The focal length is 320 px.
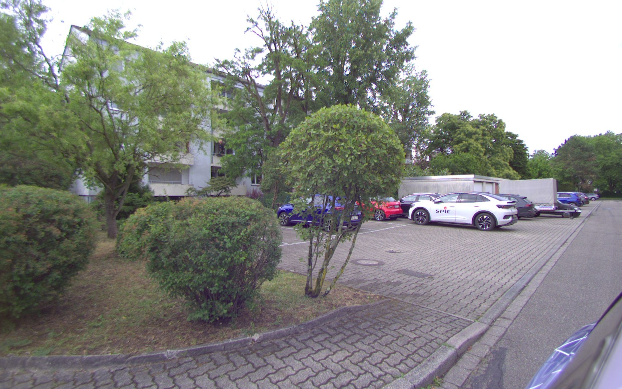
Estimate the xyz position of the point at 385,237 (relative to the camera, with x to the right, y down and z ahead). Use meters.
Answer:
(2.78, 1.58, 11.31)

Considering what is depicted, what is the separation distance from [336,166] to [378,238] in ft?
25.9

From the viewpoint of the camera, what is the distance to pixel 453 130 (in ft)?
158

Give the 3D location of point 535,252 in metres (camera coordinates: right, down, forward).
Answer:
(5.87, 1.52, 8.26)

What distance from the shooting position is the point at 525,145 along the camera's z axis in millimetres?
52374

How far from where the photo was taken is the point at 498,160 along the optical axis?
147ft

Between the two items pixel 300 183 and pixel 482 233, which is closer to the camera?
pixel 300 183

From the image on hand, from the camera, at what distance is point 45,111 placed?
553 centimetres

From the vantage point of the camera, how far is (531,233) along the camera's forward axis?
12247 millimetres

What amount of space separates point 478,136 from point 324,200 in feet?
155

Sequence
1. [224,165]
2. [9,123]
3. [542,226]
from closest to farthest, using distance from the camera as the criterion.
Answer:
1. [9,123]
2. [542,226]
3. [224,165]

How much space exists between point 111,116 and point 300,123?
227 inches

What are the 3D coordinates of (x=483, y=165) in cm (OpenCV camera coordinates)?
(2348, -321, 4281)

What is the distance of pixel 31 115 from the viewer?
5.72 metres

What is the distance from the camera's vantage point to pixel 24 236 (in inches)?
119

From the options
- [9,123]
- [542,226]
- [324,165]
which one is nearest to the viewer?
[324,165]

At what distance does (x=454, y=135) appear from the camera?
4712 centimetres

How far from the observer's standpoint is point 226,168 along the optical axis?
74.2 ft

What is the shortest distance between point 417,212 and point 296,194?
11936 mm

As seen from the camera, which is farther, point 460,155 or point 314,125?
point 460,155

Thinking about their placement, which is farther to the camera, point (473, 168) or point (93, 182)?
point (473, 168)

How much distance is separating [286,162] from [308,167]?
38.9 inches

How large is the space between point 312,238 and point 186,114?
5.34 meters
